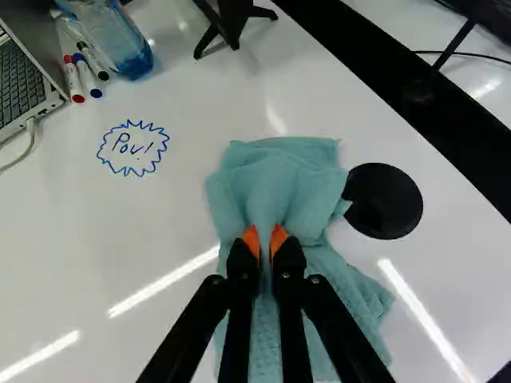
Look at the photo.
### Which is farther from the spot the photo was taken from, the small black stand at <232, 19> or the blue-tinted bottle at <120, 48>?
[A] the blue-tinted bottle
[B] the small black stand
A

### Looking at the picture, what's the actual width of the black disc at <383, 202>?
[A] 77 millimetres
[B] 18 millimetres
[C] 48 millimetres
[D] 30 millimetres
A

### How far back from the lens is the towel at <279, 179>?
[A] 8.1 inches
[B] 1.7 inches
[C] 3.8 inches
A

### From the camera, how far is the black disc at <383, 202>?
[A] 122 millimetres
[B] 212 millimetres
B

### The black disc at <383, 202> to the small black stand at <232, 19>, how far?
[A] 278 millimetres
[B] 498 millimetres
A

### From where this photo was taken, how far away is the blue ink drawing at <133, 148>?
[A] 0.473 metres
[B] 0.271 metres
B

